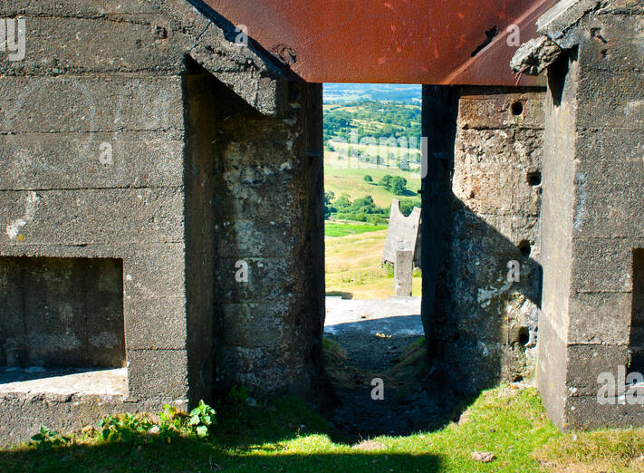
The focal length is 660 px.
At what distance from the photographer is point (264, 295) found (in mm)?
6784

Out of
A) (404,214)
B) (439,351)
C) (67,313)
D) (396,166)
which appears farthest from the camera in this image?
(396,166)

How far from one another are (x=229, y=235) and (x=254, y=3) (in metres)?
2.34

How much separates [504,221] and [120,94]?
12.7ft

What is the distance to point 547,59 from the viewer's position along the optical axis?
5.64 m

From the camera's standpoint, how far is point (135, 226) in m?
5.83

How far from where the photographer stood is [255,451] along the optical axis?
20.2 ft

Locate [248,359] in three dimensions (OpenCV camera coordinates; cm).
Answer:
(-73, 123, 685)

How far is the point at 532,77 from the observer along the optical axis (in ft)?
20.7

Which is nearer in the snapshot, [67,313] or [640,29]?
[640,29]

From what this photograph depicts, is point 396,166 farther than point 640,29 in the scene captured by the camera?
Yes

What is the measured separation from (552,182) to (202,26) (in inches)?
139

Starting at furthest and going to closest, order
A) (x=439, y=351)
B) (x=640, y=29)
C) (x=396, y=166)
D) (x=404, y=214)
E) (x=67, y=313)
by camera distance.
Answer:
(x=396, y=166), (x=404, y=214), (x=439, y=351), (x=67, y=313), (x=640, y=29)

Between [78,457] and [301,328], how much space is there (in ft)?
7.93

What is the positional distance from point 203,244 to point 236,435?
1.80 metres

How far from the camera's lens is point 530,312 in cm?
675

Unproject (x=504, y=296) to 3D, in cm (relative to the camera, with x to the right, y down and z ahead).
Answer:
(190, 63, 677)

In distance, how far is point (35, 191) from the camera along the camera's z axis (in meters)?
5.87

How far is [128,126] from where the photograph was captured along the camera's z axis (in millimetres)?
5695

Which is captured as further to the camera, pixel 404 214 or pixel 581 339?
pixel 404 214

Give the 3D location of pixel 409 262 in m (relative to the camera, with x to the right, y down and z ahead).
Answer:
(2.26, 0.65, 16.78)

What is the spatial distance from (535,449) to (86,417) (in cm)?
402

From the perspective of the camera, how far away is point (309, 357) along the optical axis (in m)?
7.61
